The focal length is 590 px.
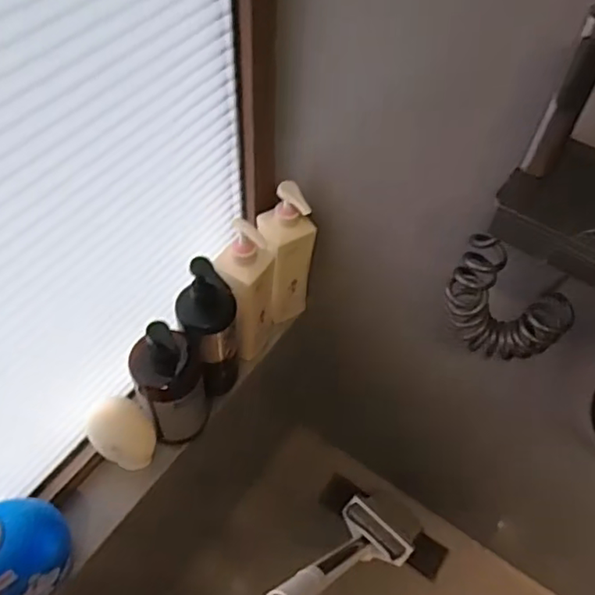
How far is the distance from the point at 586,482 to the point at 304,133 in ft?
3.083

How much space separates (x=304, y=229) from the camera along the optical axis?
0.874m

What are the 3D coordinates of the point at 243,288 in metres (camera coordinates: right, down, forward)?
(-0.074, -0.012, 0.811)

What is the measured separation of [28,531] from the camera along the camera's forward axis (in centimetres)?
65.6

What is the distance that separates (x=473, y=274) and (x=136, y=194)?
39.4 centimetres

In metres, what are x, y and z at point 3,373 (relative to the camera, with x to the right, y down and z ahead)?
(-0.311, 0.080, 0.627)

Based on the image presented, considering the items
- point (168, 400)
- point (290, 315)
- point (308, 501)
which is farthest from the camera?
point (308, 501)

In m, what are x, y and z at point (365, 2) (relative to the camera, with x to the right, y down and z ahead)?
(0.091, -0.390, 0.786)

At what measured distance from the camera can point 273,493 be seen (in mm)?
1384

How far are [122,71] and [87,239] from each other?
179mm

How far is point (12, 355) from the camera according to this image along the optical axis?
62.6 cm

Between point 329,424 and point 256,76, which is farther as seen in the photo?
point 329,424

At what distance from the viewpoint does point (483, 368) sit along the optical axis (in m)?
1.251

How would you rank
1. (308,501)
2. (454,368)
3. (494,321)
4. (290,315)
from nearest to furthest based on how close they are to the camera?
(494,321) < (290,315) < (454,368) < (308,501)

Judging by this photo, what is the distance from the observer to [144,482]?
2.854 feet

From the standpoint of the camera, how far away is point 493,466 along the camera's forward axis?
1347mm

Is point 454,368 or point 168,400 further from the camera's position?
point 454,368

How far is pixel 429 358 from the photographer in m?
1.282

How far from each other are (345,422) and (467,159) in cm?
73.0

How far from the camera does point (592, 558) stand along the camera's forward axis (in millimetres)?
1269

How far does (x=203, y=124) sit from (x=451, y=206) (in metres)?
0.430

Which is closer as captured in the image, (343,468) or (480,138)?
(480,138)

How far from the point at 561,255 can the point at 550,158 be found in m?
0.085
